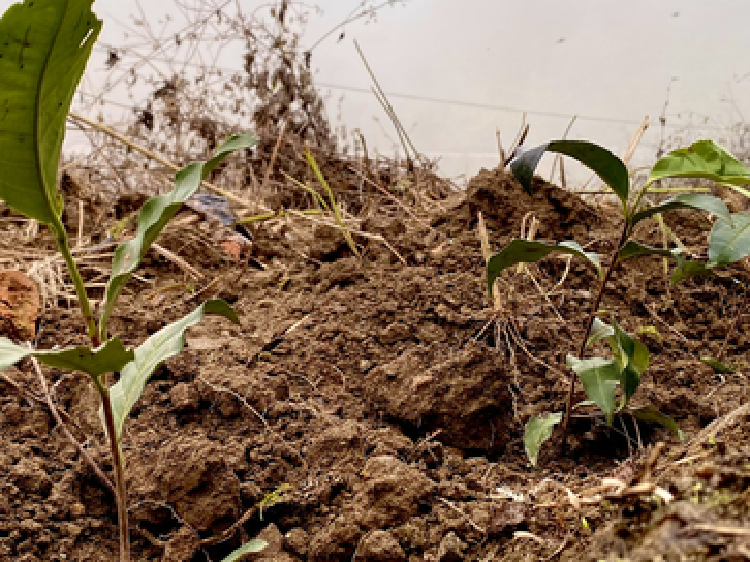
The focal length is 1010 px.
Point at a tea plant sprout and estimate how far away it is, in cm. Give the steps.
Position in the image: (635, 211)
Opposite edges: (527, 451), (705, 141)
Size in pixels = √((705 − 527)² + (451 − 141)²) = 357 px
Actual size ≈ 16.3 cm
Depth = focal length × actual size / size in pixels = 1010 × 16.3 / 357 = 46.1 cm
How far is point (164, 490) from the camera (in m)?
0.485
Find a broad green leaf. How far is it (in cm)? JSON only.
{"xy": [32, 87], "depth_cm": 33.3}
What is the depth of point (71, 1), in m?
0.317
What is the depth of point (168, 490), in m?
0.485
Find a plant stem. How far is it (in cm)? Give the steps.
Position in the image: (591, 319)
Opposite edges: (563, 426), (629, 215)
Size in pixels = √((629 − 563)² + (426 − 215)²) = 221 px
Actual size ≈ 10.8 cm
Depth = focal length × actual size / size in pixels = 1010 × 10.8 / 221 = 49.4 cm
